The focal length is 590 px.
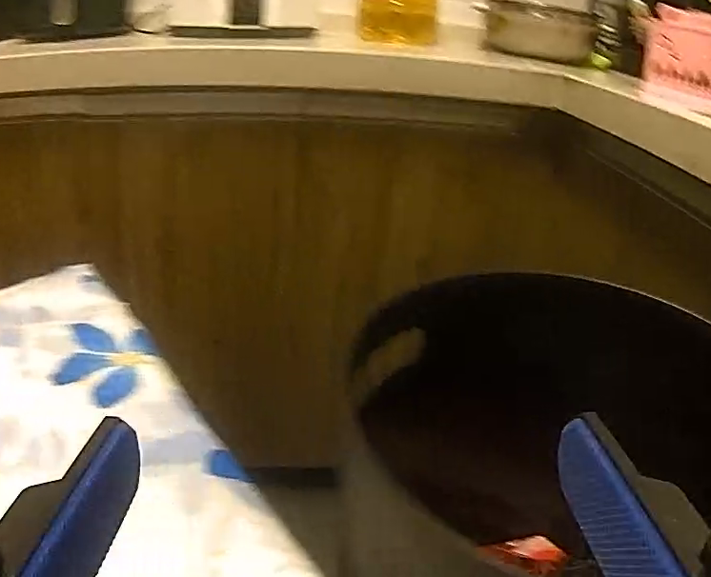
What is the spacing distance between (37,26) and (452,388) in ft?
3.141

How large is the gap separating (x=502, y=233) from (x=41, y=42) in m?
0.856

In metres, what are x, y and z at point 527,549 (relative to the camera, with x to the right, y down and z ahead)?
(0.112, 0.171, 0.347)

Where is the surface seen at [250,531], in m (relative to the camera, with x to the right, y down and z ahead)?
(-0.048, 0.113, 0.254)

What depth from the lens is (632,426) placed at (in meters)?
0.333

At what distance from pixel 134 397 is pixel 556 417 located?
0.863ft

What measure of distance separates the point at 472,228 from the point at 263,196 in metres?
0.300

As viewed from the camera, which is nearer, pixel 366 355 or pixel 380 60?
pixel 366 355

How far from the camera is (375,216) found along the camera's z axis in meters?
0.810

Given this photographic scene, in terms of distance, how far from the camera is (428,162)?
78.4 cm

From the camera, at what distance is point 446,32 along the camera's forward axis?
1182mm

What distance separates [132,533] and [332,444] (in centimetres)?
77.5

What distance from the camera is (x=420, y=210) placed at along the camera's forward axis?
2.672 feet

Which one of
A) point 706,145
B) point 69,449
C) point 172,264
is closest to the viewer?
point 69,449

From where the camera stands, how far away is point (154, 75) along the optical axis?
672 millimetres

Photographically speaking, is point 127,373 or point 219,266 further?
point 219,266

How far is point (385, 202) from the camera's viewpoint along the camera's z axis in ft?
2.633

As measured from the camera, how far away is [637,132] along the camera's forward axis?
55.5 centimetres

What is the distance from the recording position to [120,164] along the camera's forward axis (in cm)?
72.8

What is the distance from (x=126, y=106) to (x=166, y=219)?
16.4 centimetres

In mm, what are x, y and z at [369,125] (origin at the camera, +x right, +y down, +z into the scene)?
(18, -213, 752)

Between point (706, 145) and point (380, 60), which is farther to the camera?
point (380, 60)

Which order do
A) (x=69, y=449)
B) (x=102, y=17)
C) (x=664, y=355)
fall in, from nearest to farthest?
(x=69, y=449) < (x=664, y=355) < (x=102, y=17)
